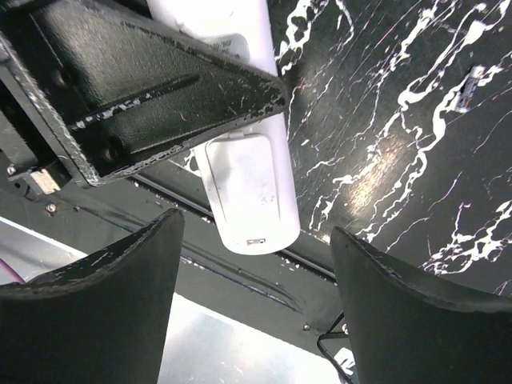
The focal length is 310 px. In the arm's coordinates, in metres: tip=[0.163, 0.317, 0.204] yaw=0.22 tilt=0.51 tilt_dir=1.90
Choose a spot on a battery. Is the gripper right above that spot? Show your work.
Battery: pixel (477, 71)
Spot straight below the gripper: (256, 227)
Offset right in the picture ≈ 0.196 m
Offset up in the picture ≈ 0.074 m
Picture right, in the arm's axes = (cos(yaw), sin(yaw)) = (cos(0.22), sin(0.22)) = (0.976, 0.218)
Picture up, in the arm's axes = (-sin(yaw), cos(yaw)) = (-0.218, 0.976)
Move = offset right × picture right + offset up × picture up = 0.196 × (0.976, 0.218) + 0.074 × (-0.218, 0.976) = (0.175, 0.115) m
Target = tip + move = (0.163, 0.317) + (0.175, 0.115) = (0.338, 0.432) m
Length of the move = √(0.175² + 0.115²) = 0.209 m
Lined up (within 0.02 m)? 0.209 ≥ 0.02, so no
